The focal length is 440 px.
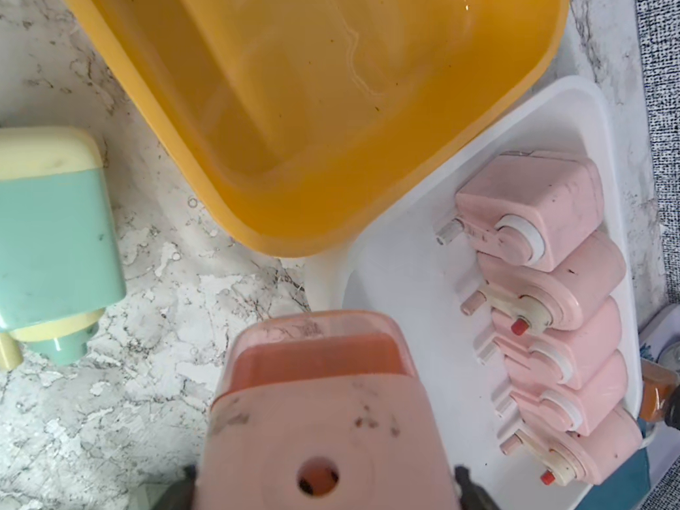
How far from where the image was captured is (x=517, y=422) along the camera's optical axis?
1.497 feet

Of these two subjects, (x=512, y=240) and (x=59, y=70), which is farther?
(x=512, y=240)

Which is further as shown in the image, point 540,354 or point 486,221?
point 540,354

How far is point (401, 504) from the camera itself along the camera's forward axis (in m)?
0.073

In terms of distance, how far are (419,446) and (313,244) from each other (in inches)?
5.50

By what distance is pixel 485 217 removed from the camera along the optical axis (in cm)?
31.9

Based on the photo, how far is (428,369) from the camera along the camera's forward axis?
14.80 inches

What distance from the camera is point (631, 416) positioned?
399mm

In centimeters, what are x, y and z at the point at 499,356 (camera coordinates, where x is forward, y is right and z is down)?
(42.0, 14.8, 9.0)

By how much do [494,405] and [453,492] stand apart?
392 millimetres

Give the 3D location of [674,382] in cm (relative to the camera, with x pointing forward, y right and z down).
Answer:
(41.9, 30.6, 11.0)

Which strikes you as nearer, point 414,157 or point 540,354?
point 414,157

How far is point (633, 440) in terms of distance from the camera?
0.390 metres

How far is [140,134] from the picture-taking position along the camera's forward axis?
0.227 m

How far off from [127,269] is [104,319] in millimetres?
29

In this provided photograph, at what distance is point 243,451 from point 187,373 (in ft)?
0.689

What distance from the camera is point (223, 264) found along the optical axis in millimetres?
267

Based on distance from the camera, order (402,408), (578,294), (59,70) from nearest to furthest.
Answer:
(402,408)
(59,70)
(578,294)

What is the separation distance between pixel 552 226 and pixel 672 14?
0.314 m

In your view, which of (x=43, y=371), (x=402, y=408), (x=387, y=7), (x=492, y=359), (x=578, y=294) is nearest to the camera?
(x=402, y=408)

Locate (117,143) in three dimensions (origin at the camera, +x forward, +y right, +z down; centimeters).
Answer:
(22.2, -11.6, -5.4)

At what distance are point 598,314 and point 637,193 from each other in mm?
213

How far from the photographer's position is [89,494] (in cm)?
25.4
